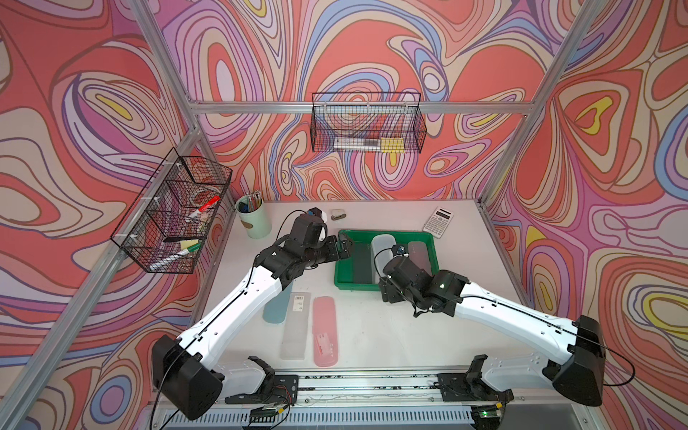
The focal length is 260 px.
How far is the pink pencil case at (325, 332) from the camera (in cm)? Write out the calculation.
Endpoints: (325, 296), (325, 368)
Real span: about 22.3 cm
Span in pixels = 368 - 296 = 72 px
Depth = focal length * real span / span in pixels = 260 * 22.3 / 72 = 80.5 cm
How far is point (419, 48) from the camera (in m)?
0.805
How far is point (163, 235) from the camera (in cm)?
75.4
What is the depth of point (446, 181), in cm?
119.5
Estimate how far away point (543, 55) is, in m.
0.806
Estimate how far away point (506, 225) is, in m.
1.095
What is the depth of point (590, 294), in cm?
71.7
